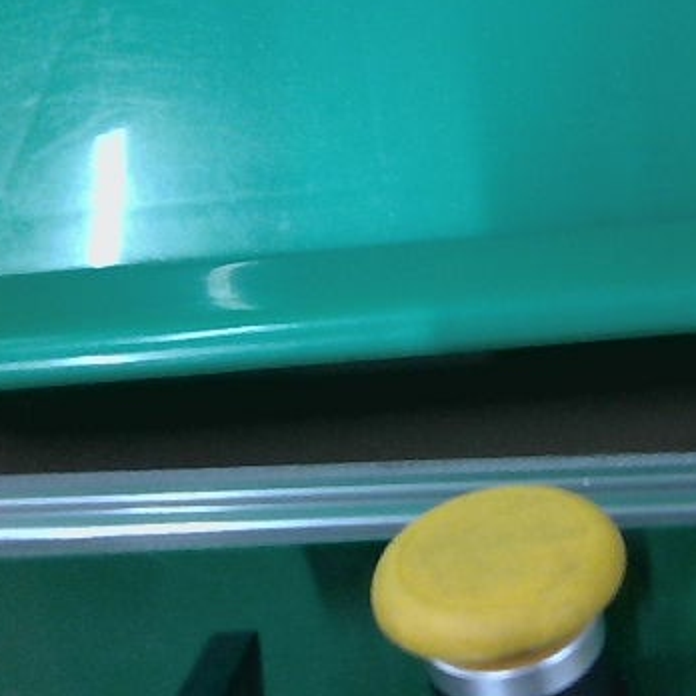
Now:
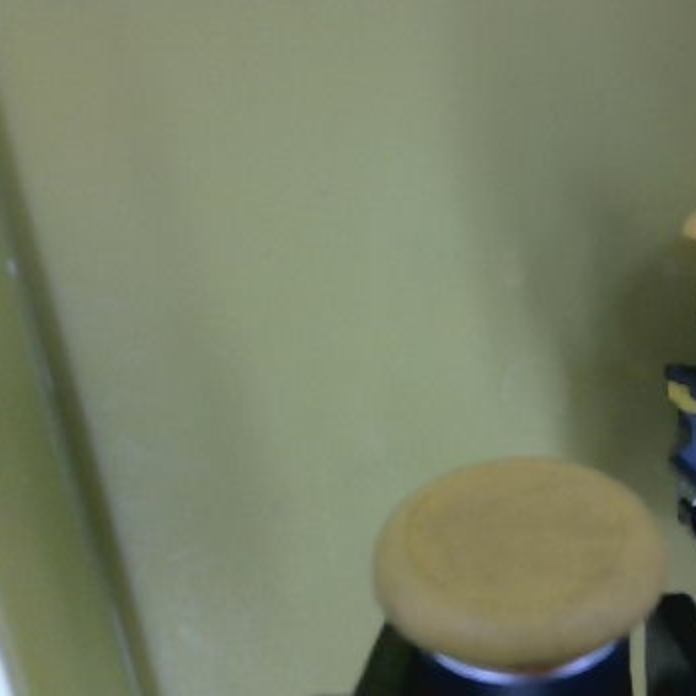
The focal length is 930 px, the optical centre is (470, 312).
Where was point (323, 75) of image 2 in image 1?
out of view
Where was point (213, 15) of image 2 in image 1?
out of view
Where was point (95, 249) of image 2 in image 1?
out of view
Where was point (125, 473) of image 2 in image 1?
out of view
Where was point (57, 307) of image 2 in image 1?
out of view
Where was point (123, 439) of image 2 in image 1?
out of view
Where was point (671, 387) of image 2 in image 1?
out of view
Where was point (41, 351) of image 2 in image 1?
out of view
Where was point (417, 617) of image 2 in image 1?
moved
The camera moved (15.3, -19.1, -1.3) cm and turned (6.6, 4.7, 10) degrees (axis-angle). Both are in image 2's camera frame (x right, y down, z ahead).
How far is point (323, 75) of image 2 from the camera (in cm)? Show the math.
Match in image 1: out of view, so can't triangulate
Estimated depth: about 20.9 cm
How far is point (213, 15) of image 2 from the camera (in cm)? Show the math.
Match in image 1: out of view, so can't triangulate
Estimated depth: about 20.5 cm
